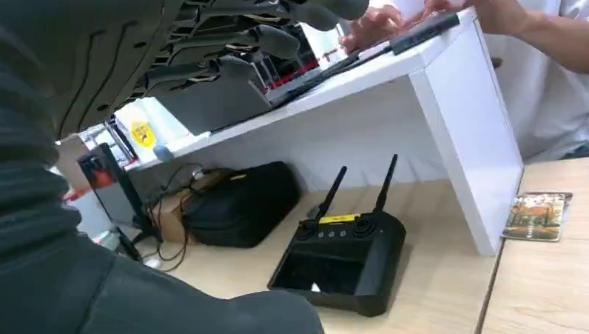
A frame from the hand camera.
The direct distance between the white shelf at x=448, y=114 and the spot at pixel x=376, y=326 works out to 9.4 inches.
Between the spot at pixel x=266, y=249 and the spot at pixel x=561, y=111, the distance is 23.9 inches.
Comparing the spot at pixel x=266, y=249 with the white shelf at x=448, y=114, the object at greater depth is the spot at pixel x=266, y=249.
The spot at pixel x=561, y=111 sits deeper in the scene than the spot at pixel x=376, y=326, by 9.6 inches.
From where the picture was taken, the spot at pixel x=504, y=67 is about 23.9 inches away.
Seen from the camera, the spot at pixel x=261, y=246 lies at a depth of 25.5 inches.
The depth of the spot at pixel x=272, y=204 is 27.7 inches.
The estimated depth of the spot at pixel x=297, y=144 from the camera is 26.9 inches.
